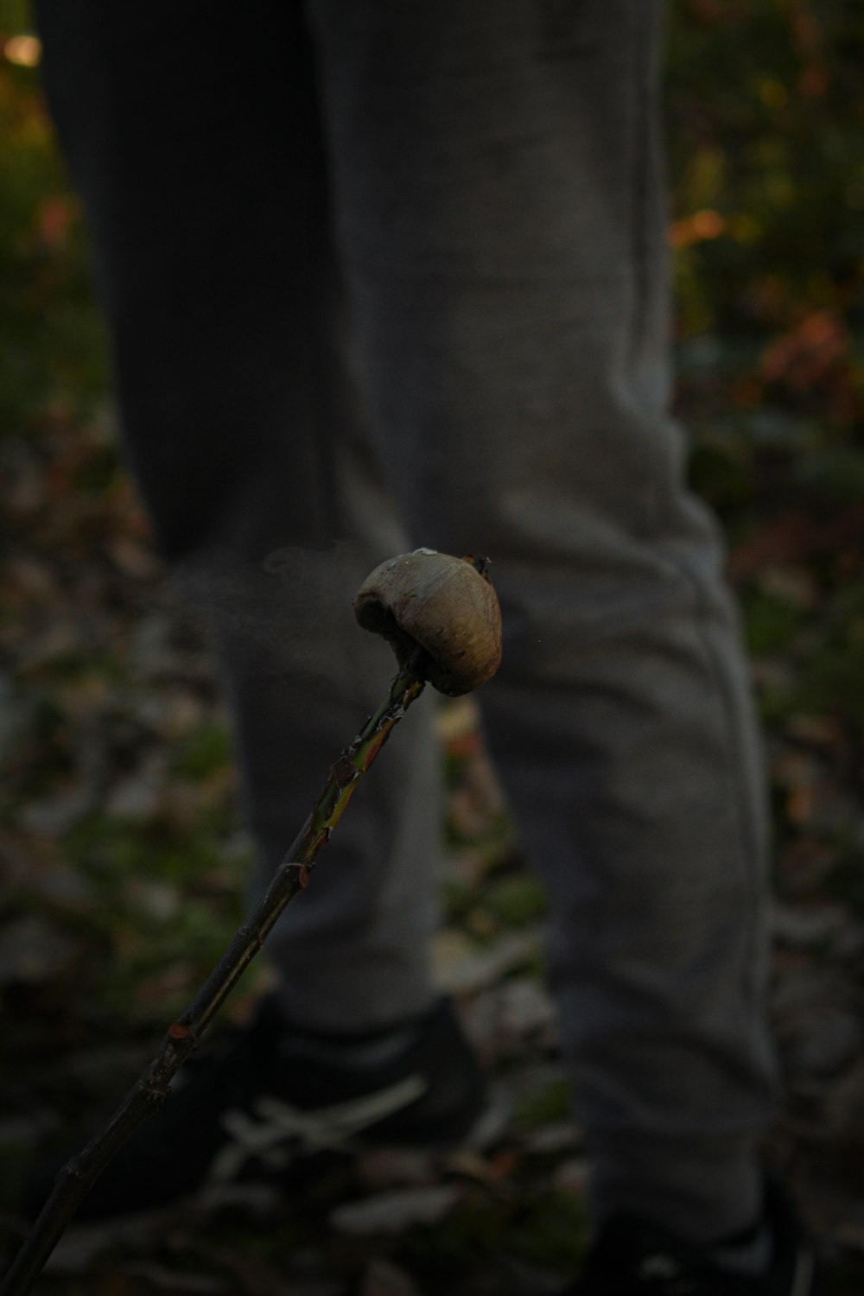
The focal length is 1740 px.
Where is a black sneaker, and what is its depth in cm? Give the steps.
Pixel: (292, 1109)
Edges: (28, 1195), (470, 1055)
Size in pixels = √((470 − 28)² + (1195 − 1055)²) = 464 px
Physical size ≈ 29.0 cm
Distance = focal length × physical size ÷ size in pixels = 1740 × 29.0 ÷ 464 = 108.8 cm
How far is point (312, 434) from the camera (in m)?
1.014
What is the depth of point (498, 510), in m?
0.821
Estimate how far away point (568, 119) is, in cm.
81.5
